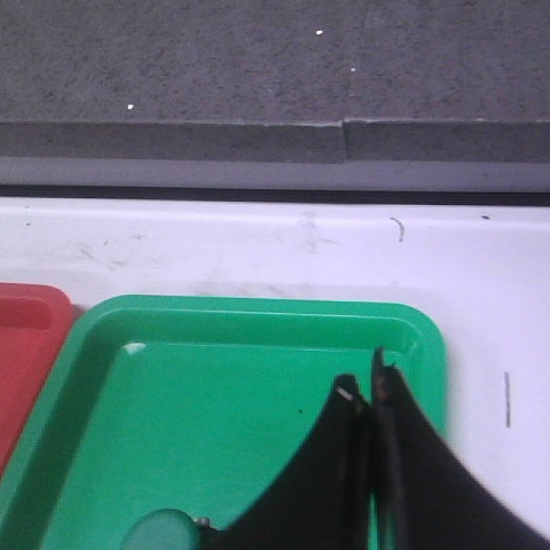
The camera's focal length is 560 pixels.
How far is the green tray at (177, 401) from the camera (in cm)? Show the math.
Actual size ≈ 14.4 cm
Edge pixels: (220, 298), (220, 526)
Size in the image = 526 - 298 = 228 px
Distance from the camera = focal length · actual size / size in the image = 560 · 14.4 / 228 = 35.4 cm
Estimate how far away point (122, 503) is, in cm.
34.9
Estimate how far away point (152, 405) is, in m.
0.39
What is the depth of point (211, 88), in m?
0.44
